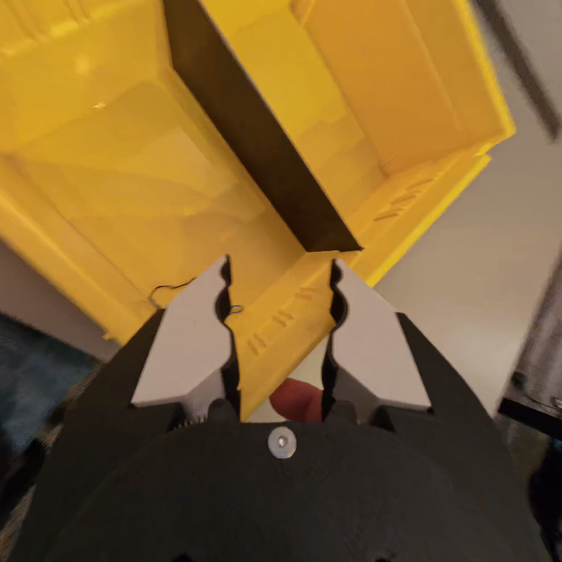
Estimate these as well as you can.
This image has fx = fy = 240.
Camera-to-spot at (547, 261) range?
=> 37.5 centimeters.
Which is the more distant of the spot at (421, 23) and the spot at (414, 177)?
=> The spot at (414, 177).
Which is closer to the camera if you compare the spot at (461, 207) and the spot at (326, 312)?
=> The spot at (326, 312).
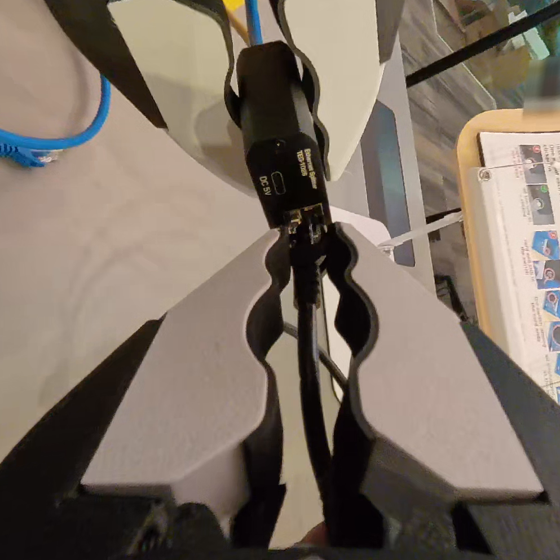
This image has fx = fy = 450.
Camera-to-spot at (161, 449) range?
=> 7.0 centimeters.
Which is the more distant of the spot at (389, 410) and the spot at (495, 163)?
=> The spot at (495, 163).
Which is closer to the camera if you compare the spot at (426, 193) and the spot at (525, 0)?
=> The spot at (426, 193).
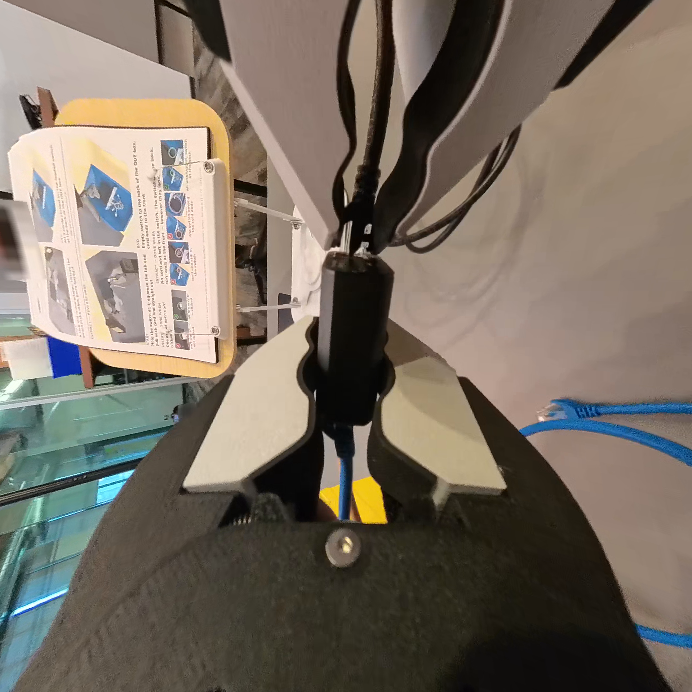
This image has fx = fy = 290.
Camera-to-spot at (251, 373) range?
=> 9.3 centimeters.
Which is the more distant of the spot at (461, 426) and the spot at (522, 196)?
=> The spot at (522, 196).
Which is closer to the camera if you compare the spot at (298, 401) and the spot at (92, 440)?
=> The spot at (298, 401).
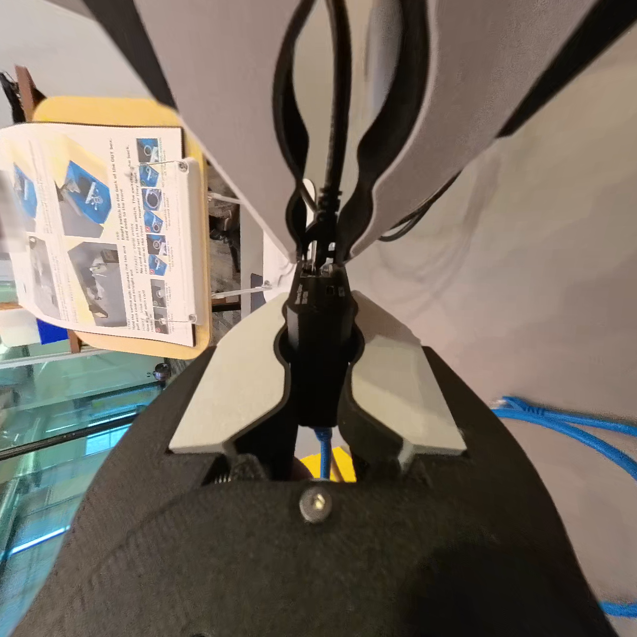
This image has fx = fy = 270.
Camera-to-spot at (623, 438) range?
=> 17.7 centimeters.
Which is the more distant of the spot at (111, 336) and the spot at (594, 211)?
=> The spot at (111, 336).
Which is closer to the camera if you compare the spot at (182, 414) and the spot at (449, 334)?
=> The spot at (182, 414).
